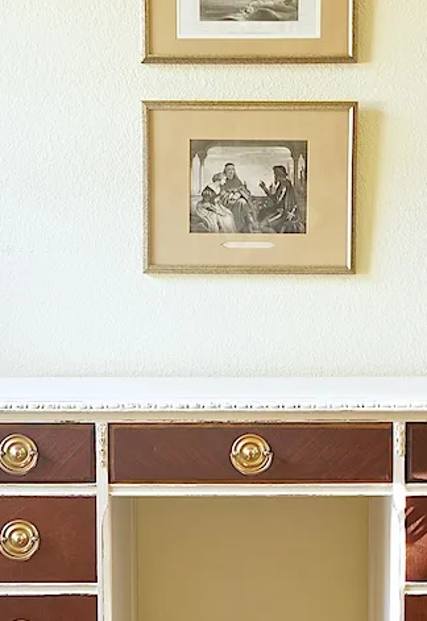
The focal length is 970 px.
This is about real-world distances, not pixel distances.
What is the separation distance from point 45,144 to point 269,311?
75 centimetres

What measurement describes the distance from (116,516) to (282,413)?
51 centimetres

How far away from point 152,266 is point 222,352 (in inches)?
11.7

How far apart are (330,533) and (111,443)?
0.83 meters

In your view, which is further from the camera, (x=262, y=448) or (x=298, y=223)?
(x=298, y=223)

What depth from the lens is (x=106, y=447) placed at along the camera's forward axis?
2.08m

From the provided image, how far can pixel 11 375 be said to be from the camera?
2.65 meters

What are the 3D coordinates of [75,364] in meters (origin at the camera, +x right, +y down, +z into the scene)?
(-0.38, 0.15, 2.65)

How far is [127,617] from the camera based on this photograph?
246 cm

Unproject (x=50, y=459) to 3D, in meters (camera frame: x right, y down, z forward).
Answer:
(-0.35, 0.32, 2.09)

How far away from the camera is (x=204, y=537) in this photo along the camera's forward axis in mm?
2636

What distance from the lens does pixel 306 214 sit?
103 inches

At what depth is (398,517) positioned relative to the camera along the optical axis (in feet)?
6.72

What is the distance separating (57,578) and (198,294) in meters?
0.89

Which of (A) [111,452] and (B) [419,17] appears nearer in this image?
(A) [111,452]

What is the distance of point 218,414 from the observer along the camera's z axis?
2076 mm

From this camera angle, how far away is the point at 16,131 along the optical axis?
2.65 m

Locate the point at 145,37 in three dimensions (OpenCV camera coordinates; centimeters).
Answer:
(-18, -72, 262)

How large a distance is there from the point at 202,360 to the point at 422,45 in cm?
102

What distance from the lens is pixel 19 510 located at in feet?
6.85

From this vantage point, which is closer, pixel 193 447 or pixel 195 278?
pixel 193 447
